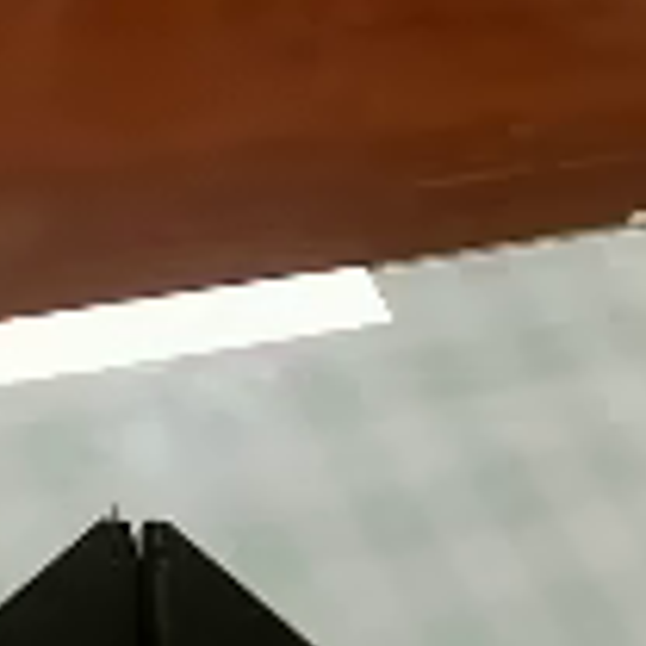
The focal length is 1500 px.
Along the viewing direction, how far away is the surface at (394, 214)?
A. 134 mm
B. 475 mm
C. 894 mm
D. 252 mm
C. 894 mm
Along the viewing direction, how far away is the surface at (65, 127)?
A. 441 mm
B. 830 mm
B. 830 mm
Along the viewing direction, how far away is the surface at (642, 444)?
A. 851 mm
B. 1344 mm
A. 851 mm
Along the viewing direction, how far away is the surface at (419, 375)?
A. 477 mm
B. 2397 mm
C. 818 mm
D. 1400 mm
C. 818 mm
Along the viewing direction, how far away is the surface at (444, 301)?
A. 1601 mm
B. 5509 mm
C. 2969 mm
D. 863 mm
D. 863 mm
